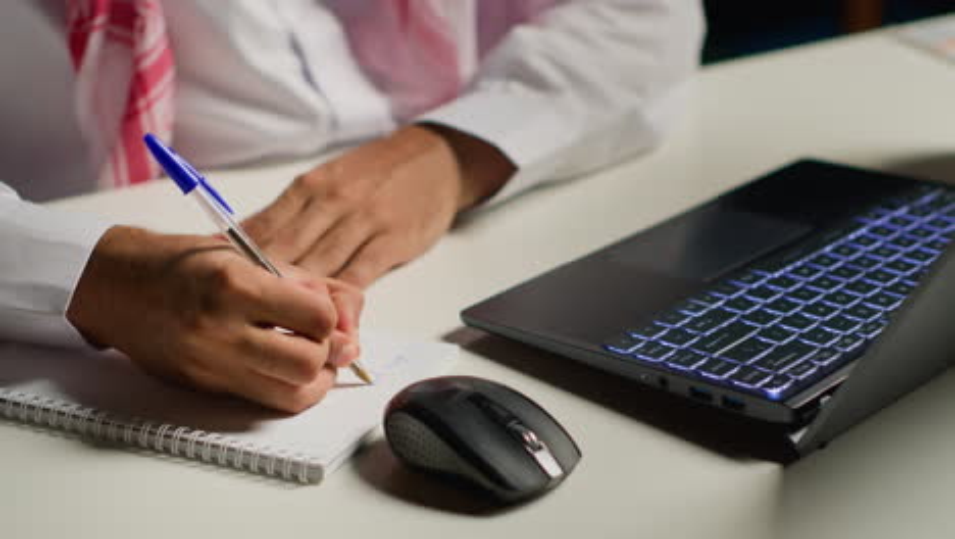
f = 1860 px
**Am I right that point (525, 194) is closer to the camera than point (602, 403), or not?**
No.

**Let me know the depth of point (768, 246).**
92.6 centimetres.

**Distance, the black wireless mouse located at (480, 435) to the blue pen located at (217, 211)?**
17.0 centimetres.

